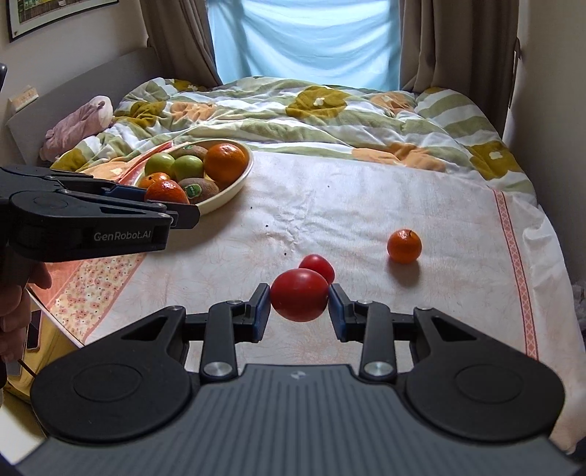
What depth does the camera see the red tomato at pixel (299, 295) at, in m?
0.13 m
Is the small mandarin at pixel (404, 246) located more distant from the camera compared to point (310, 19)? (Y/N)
N
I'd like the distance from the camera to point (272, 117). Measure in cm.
102 cm
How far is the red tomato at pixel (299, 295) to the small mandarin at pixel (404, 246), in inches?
7 in
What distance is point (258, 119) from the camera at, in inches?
40 in
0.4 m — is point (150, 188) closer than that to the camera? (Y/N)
Y
